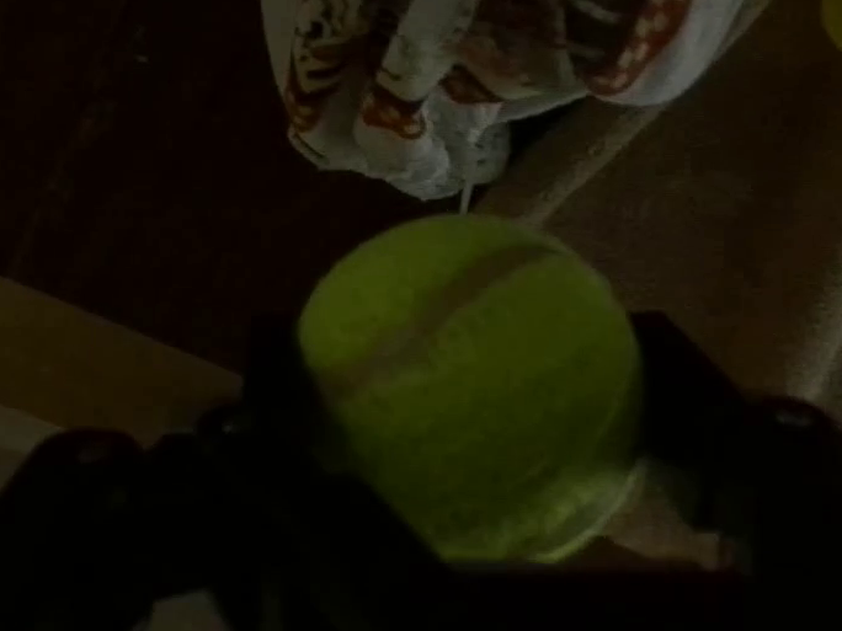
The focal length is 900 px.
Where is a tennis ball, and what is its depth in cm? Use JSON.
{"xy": [474, 399], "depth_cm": 13.6}
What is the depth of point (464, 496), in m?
0.14
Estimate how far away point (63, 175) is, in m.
0.52
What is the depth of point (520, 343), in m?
0.14
